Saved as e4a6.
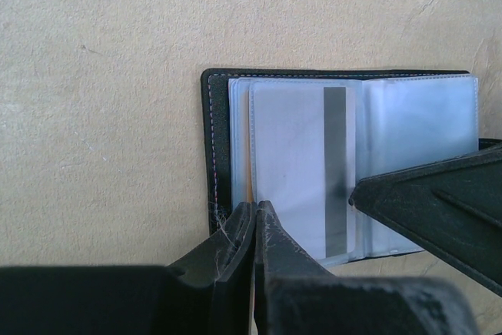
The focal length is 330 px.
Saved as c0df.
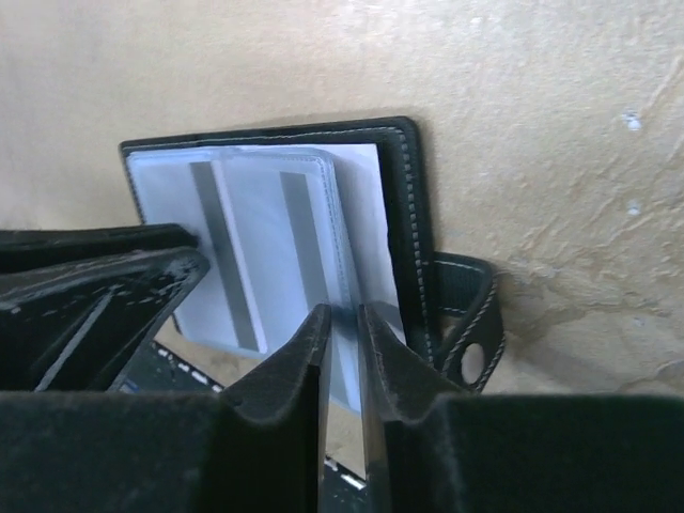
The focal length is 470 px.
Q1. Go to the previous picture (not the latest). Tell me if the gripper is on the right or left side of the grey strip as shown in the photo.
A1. left

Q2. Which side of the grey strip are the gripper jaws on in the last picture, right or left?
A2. right

